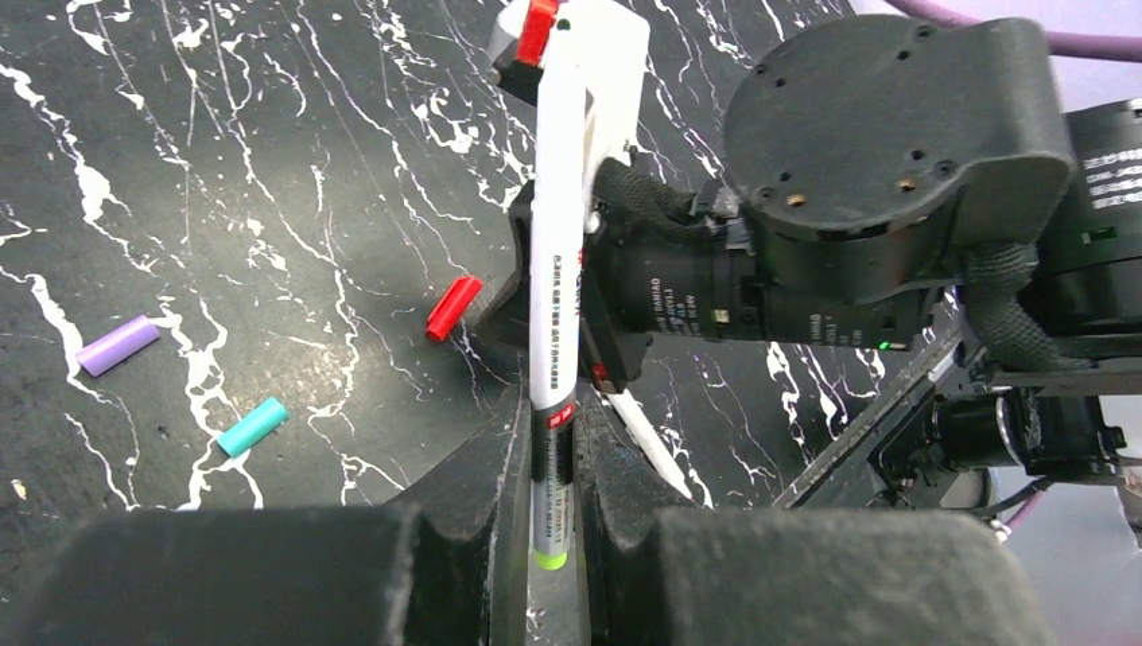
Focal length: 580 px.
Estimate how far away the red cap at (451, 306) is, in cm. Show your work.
Real span ≈ 4.4 cm
Opposite edges: (429, 338), (473, 276)
Span in pixels = √((473 - 429)² + (338 - 276)²) = 76 px
Depth = focal length × real span / span in pixels = 580 × 4.4 / 76 = 33.6 cm
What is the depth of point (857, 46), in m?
0.13
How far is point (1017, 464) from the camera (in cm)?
44.8
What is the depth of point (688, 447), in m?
0.39
